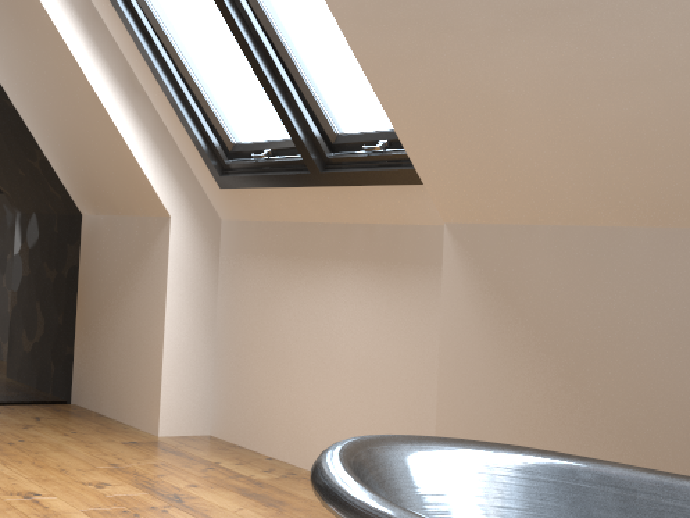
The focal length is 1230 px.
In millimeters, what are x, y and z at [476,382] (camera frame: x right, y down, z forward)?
(391, 368, 3794)

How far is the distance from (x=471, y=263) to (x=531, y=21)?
96 centimetres

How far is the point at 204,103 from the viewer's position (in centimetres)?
531

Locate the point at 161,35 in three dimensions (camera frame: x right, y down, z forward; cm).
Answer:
(-78, -96, 518)

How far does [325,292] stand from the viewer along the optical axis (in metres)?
4.98

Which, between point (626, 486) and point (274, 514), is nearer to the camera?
point (626, 486)

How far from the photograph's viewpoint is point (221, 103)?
17.1ft

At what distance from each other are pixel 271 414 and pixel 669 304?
245 cm

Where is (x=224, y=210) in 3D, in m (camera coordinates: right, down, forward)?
(-0.56, -0.22, 5.66)

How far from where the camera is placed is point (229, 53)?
16.0ft

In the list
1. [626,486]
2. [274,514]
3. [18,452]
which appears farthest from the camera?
[18,452]

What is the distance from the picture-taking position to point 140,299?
583 centimetres

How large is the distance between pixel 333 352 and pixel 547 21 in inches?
85.5

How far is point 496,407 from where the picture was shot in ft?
12.2

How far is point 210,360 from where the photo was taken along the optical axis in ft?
18.8

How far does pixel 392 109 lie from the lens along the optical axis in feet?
12.3

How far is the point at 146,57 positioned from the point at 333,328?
1435mm

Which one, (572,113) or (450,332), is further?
(450,332)

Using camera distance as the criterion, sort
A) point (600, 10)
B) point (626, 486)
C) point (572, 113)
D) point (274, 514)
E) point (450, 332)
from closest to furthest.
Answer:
point (626, 486) → point (600, 10) → point (572, 113) → point (450, 332) → point (274, 514)

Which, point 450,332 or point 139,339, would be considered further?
point 139,339

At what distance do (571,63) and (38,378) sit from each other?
4.12 m

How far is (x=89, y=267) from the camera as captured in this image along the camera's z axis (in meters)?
6.38

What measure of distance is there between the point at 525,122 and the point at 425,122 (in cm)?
42
